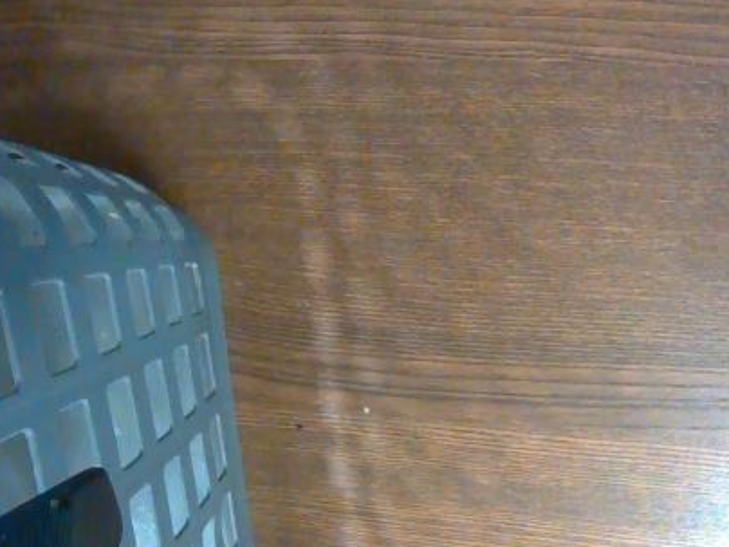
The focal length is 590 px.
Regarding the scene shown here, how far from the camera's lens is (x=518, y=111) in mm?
269

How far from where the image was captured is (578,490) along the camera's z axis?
0.281 meters

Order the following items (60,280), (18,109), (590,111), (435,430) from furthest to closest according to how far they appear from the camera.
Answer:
(18,109) → (435,430) → (590,111) → (60,280)

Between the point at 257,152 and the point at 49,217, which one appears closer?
the point at 49,217

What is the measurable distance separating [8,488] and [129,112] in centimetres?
21.9

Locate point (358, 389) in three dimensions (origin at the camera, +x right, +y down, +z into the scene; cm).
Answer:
(-0.3, 5.9, 30.0)

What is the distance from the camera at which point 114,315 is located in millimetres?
201

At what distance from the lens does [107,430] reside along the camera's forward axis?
0.185 m

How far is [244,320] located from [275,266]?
0.033 meters

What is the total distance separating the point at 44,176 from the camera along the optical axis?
0.190 m

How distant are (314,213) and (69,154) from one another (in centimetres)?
13.6

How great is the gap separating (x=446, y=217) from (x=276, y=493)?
17.3cm

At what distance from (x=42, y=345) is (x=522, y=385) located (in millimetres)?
205

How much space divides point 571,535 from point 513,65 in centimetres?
23.1

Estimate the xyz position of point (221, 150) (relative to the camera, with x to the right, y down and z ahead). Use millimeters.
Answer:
(-71, -61, 303)

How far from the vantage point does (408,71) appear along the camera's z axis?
279mm

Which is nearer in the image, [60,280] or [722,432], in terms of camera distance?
[60,280]

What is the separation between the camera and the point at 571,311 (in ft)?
0.895

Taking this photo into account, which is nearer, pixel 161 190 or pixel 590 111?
pixel 590 111

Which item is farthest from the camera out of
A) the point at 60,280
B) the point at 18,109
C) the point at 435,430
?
the point at 18,109

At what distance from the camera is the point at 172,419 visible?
9.10 inches

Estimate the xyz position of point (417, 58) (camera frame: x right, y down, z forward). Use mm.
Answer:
(26, -101, 277)

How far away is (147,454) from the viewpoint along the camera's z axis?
0.207 metres
